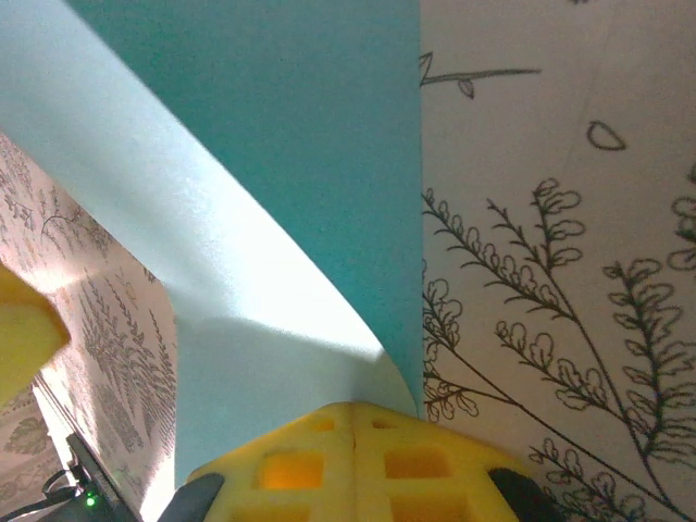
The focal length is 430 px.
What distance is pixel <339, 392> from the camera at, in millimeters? That's 92mm.
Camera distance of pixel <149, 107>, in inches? Roughly 3.3in.
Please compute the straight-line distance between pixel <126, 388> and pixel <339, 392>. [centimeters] Roughly 18.8cm in a straight line.
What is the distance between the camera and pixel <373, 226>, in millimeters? The depth is 69mm.
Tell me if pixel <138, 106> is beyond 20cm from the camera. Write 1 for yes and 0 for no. 0
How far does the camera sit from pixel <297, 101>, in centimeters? Looks like 6.8cm.
